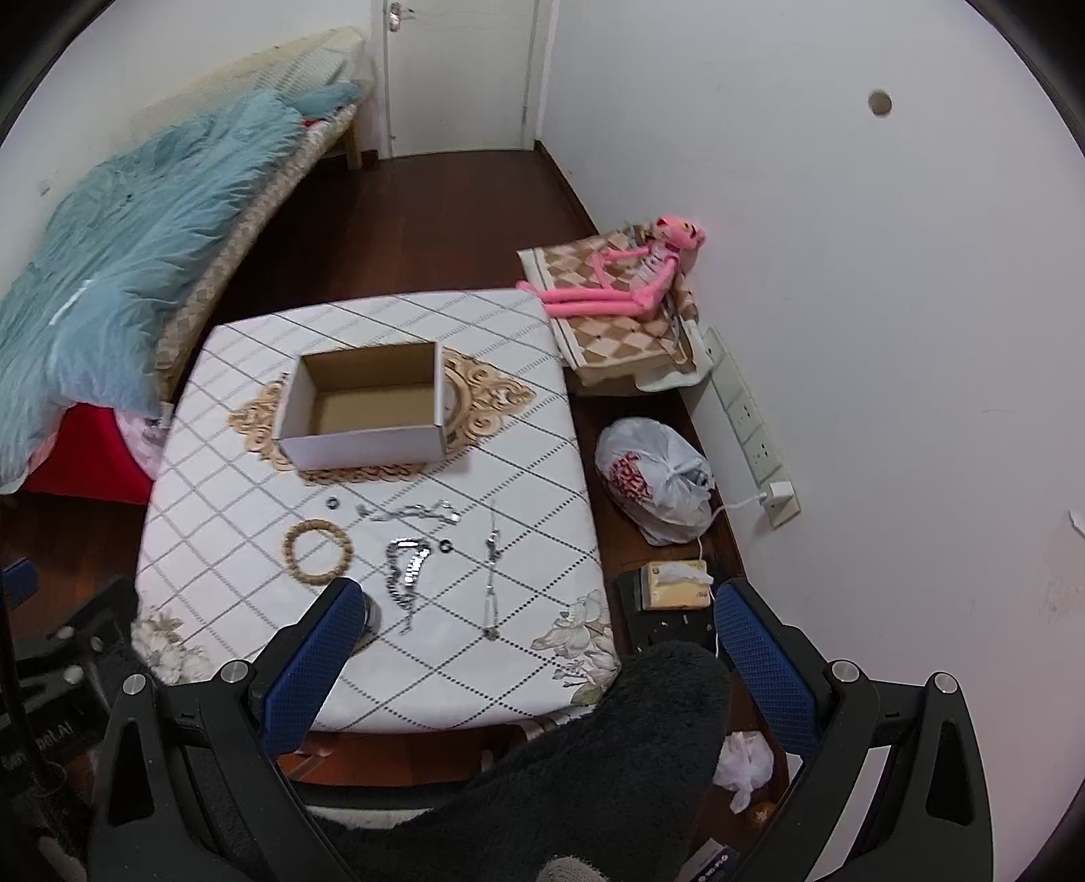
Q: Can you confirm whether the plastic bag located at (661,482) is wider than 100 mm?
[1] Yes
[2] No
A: 1
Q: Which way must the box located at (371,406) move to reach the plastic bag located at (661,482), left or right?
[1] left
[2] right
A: 2
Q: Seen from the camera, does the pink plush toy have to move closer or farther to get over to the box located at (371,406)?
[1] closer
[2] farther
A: 1
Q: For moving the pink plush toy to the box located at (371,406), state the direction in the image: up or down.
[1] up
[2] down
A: 2
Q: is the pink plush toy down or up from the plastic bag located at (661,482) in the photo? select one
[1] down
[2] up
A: 2
